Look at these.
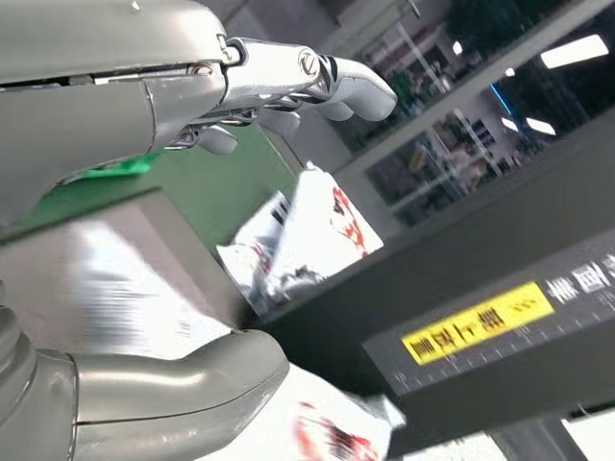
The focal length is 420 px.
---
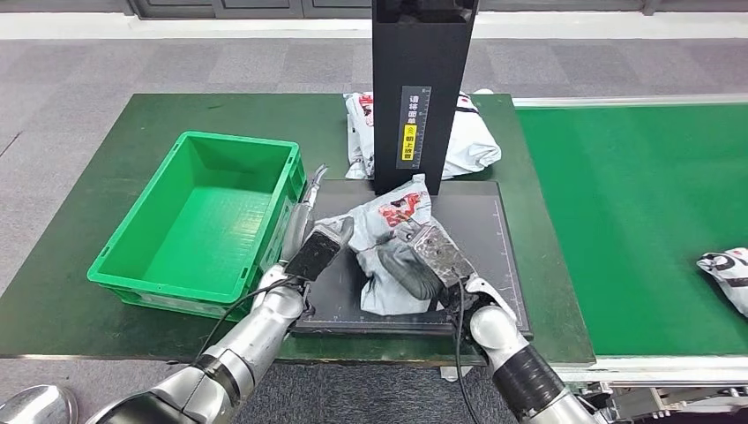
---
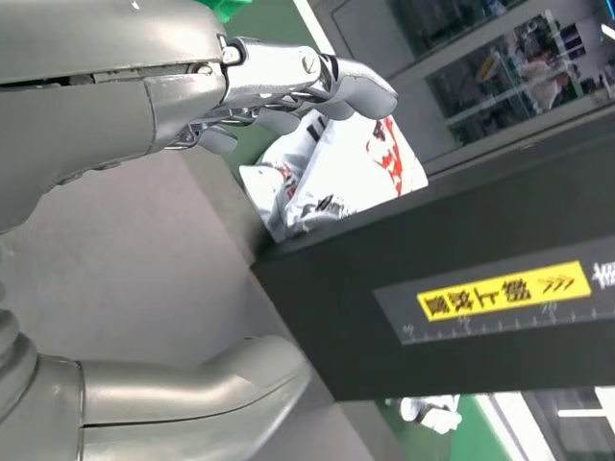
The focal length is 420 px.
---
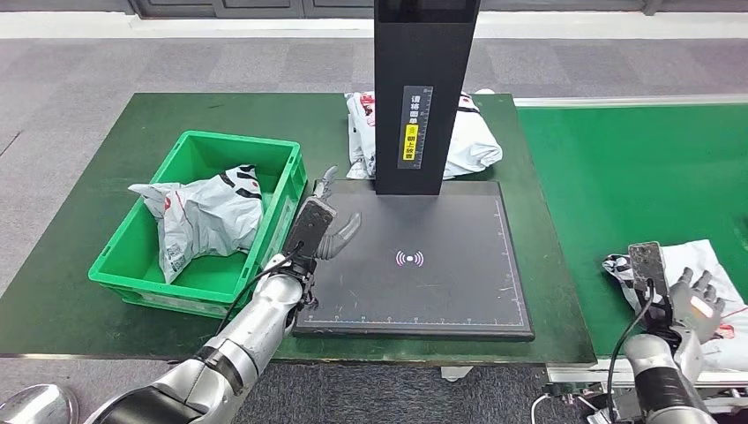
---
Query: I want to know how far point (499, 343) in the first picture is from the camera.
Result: The camera is separated from point (499, 343) in the first picture by 274 mm.
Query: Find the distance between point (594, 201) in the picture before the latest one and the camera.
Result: The range from the camera to point (594, 201) in the picture before the latest one is 211 mm.
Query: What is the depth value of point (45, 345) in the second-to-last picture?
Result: The distance between the lens and point (45, 345) in the second-to-last picture is 194 mm.
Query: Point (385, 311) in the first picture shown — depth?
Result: Point (385, 311) in the first picture shown is at a depth of 290 mm.
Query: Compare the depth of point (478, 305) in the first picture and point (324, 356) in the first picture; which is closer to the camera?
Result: Comparing point (478, 305) in the first picture and point (324, 356) in the first picture, the smaller distance from the camera belongs to point (478, 305) in the first picture.
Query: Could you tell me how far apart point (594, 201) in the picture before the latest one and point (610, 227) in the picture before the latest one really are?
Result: The distance separating point (594, 201) in the picture before the latest one and point (610, 227) in the picture before the latest one is roughly 16 mm.
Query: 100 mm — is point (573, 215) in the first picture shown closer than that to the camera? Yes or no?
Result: No
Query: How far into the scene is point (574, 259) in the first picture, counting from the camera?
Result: The camera sees point (574, 259) in the first picture at a depth of 247 mm.
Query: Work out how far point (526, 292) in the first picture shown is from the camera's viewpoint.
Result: The distance from the camera to point (526, 292) in the first picture shown is 260 mm.
